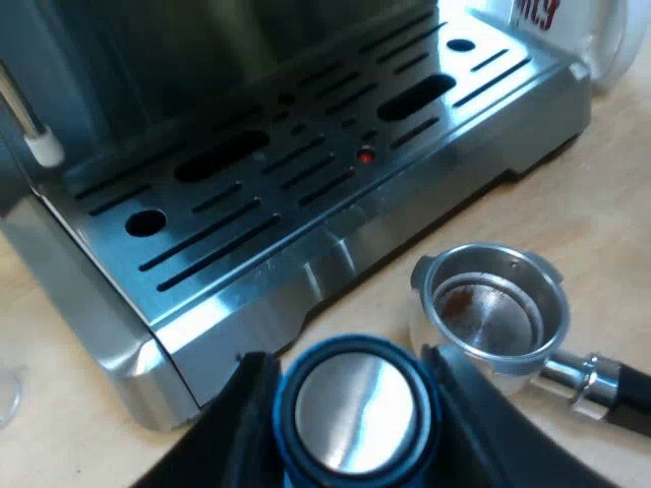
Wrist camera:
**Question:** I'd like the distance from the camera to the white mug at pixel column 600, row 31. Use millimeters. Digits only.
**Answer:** 421

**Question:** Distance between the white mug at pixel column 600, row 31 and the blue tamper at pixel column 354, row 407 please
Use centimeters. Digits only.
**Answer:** 41.5

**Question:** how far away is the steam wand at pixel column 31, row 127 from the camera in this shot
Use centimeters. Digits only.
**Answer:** 27.6

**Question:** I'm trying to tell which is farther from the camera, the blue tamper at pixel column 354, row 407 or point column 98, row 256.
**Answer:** point column 98, row 256

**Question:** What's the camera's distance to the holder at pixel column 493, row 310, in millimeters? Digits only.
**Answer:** 269

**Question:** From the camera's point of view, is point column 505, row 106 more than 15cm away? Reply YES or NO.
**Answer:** YES

